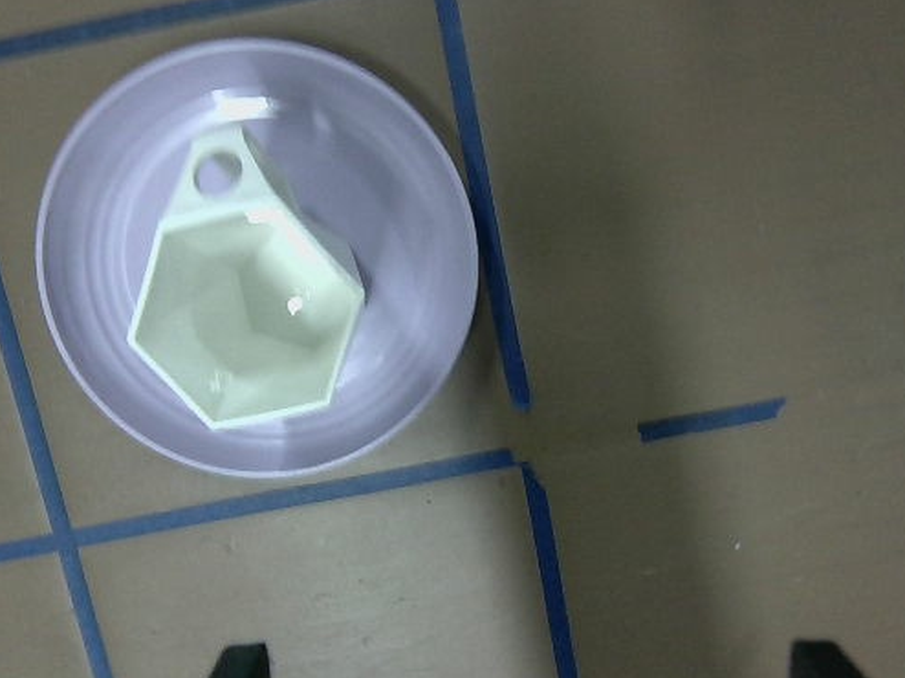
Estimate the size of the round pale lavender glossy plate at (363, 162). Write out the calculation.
Actual size ≈ 19.9 cm
Opposite edges: (37, 257), (475, 257)
Size in pixels = 475 − 37 = 438 px
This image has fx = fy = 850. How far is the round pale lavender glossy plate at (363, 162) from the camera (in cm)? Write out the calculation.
Depth = focal length × actual size ÷ size in pixels = 850 × 19.9 ÷ 438 = 38.6 cm
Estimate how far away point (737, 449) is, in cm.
42.7
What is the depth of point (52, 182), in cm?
37.6
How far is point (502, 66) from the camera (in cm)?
39.4
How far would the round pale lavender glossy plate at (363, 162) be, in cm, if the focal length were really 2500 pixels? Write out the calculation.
Depth = focal length × actual size ÷ size in pixels = 2500 × 19.9 ÷ 438 = 113.6 cm
